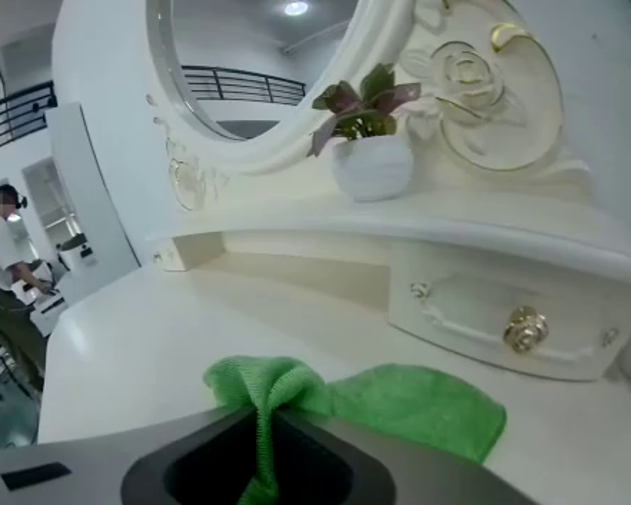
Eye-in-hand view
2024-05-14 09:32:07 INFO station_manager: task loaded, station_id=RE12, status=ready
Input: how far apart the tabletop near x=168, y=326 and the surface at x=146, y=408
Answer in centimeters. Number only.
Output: 11.9
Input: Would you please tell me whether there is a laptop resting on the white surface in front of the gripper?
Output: No, there is no laptop resting on the white surface.
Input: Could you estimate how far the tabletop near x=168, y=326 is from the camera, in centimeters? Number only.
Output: 20.8
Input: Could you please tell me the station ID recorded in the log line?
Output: The station ID is RE12.
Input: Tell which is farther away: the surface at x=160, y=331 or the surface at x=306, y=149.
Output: surface at x=306, y=149
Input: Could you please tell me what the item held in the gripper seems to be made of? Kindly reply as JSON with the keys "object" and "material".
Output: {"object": "green cloth", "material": "soft textile fabric, possibly microfiber"}
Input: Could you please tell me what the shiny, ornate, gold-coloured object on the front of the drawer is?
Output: It is a decorative drawer knob.
